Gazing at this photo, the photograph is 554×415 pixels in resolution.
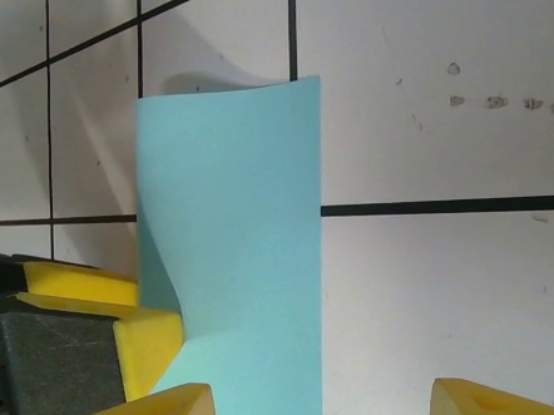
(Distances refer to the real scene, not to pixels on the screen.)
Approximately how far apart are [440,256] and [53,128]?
0.860 feet

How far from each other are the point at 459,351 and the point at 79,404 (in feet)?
0.414

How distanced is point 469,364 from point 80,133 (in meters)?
0.246

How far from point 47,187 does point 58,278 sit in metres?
0.116

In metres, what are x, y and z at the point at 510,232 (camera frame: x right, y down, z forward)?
(0.066, 0.007, 0.136)

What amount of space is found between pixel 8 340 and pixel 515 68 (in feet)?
0.573

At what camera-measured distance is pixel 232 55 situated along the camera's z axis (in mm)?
212

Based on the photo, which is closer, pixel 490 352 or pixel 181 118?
pixel 490 352

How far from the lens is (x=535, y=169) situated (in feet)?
0.431

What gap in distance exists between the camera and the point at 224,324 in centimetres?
21.3

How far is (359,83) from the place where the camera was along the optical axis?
0.170 meters

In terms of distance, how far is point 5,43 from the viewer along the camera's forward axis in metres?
0.366

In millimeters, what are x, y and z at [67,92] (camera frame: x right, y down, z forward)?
(-125, -69, 306)

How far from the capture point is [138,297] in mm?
247

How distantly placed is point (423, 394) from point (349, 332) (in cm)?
3.2

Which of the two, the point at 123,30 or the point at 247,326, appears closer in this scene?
the point at 247,326

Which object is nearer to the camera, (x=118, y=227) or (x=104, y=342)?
(x=104, y=342)

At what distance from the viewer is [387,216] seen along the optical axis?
0.162 m

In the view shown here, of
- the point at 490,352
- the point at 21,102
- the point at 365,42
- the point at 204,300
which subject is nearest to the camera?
the point at 490,352

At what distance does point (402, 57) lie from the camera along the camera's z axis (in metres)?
0.159

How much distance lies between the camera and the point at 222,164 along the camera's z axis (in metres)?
0.215

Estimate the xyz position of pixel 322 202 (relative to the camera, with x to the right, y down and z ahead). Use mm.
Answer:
(17, -2, 179)

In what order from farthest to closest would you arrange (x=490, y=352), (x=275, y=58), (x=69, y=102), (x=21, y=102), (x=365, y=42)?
(x=21, y=102) → (x=69, y=102) → (x=275, y=58) → (x=365, y=42) → (x=490, y=352)
